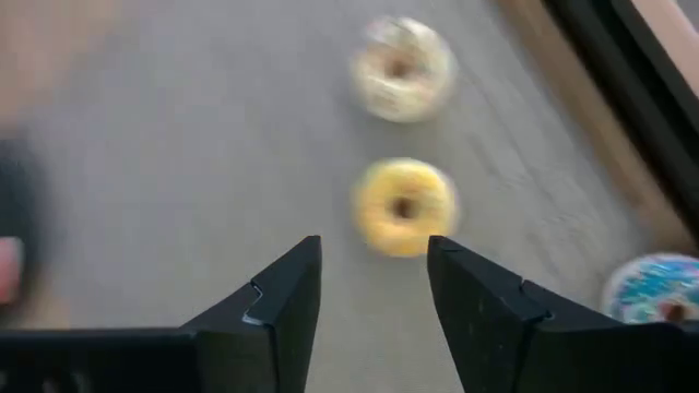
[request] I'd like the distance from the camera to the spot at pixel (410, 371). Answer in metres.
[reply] 0.194 metres
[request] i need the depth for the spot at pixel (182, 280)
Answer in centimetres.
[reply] 23.6 centimetres
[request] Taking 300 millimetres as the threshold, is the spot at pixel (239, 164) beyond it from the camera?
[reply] no
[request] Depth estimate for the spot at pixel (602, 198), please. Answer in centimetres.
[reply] 16.3 centimetres
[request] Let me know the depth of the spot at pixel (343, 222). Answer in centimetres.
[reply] 20.2 centimetres
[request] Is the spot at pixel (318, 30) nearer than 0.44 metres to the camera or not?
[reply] yes
